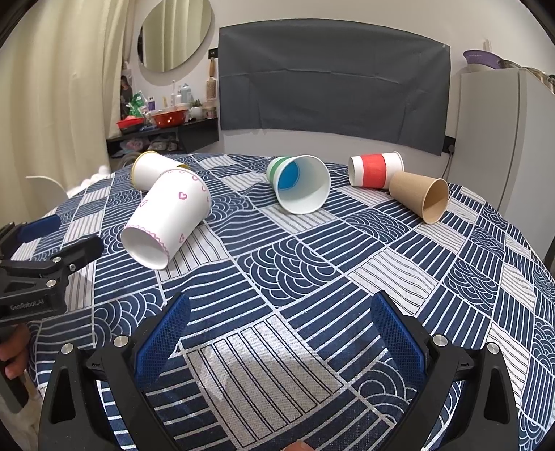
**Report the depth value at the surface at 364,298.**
16.6 cm.

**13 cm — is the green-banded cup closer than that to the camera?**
No.

